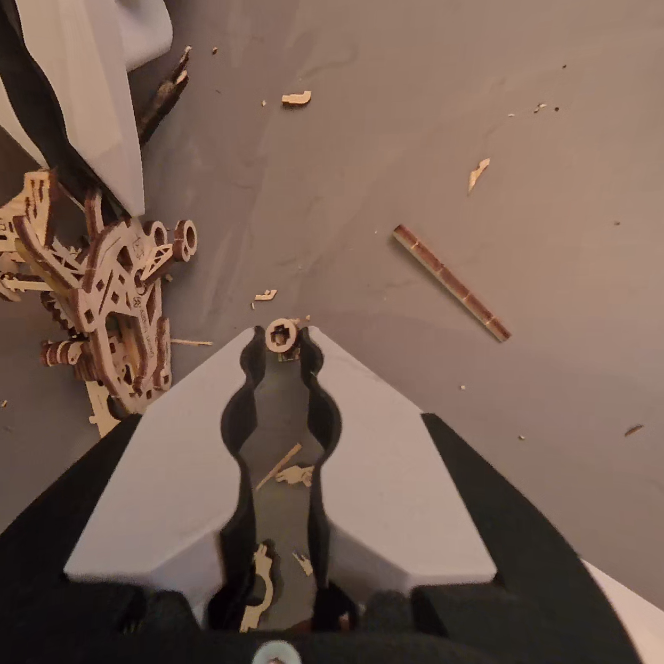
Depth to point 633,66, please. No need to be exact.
about 0.15 m

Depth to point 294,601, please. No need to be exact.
about 0.15 m

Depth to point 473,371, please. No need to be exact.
about 0.15 m

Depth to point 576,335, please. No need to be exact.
about 0.15 m

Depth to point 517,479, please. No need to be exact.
about 0.14 m

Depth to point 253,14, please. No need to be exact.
about 0.19 m

